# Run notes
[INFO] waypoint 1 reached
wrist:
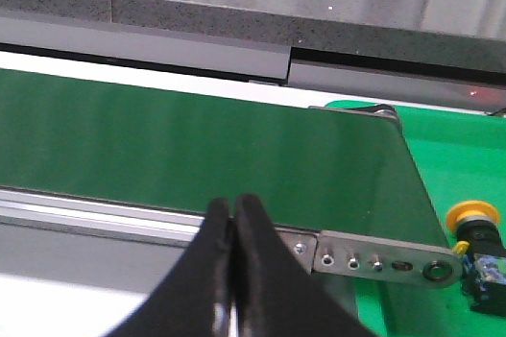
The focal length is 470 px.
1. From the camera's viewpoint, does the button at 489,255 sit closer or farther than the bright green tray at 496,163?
closer
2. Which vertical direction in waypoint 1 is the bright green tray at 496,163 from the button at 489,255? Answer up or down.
up
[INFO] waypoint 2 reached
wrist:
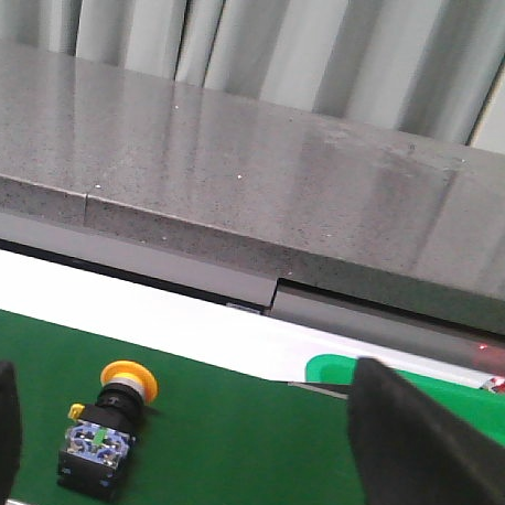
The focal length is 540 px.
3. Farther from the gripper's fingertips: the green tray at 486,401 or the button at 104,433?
green tray
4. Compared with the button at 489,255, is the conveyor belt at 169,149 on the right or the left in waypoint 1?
left
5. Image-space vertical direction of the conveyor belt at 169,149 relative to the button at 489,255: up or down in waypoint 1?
up
